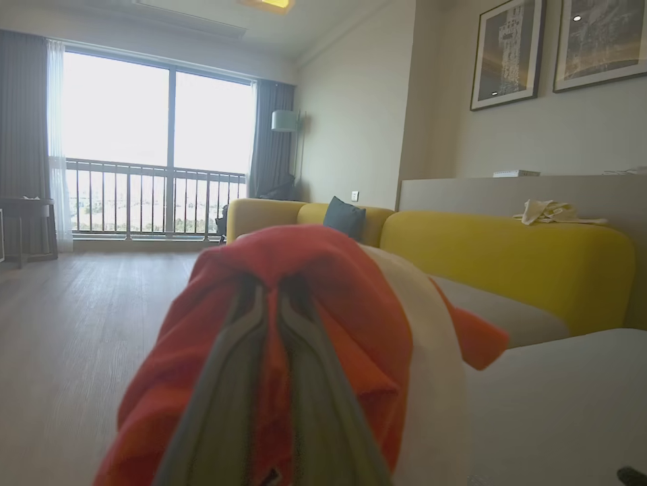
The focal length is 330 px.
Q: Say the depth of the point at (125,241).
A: 302.2 centimetres.
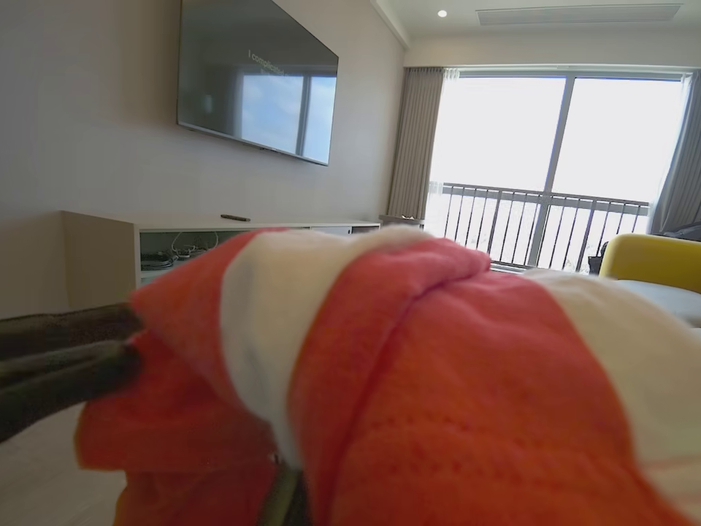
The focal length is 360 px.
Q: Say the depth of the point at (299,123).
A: 210.1 centimetres.
